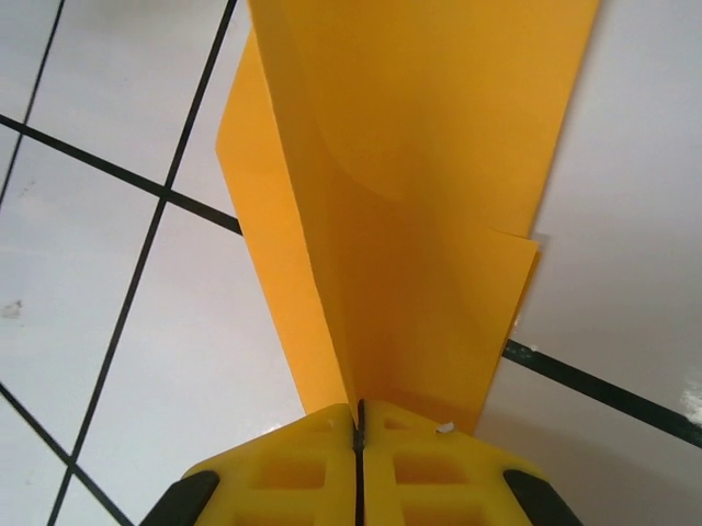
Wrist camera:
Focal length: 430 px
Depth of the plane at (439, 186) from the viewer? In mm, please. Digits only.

98

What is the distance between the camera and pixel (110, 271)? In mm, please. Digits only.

150

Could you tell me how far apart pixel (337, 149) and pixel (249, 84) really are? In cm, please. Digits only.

3.9

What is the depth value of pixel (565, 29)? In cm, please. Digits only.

8.9

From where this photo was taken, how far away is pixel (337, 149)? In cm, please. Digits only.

11.2

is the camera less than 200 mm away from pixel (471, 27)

yes

